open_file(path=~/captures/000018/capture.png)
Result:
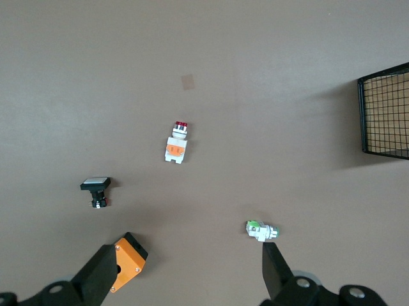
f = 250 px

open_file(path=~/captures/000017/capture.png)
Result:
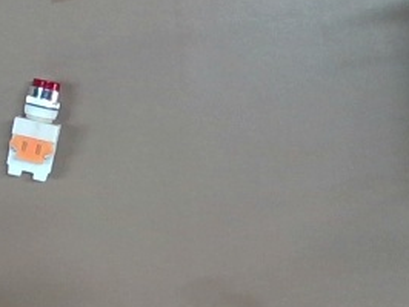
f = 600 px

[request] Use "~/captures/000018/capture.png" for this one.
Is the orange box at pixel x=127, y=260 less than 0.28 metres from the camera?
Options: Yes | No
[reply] No
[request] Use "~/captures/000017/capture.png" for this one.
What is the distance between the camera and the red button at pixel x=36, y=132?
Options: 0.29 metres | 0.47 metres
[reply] 0.47 metres
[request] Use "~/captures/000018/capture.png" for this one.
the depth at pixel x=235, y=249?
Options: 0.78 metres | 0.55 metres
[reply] 0.55 metres
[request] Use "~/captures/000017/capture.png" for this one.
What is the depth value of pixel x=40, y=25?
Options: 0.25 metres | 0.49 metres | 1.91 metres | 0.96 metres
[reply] 0.49 metres
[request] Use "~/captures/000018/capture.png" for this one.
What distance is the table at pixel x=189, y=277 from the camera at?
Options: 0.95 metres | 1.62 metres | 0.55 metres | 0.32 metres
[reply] 0.55 metres
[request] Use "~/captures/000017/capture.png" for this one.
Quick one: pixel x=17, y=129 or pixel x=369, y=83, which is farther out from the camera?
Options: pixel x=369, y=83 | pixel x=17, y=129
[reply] pixel x=369, y=83
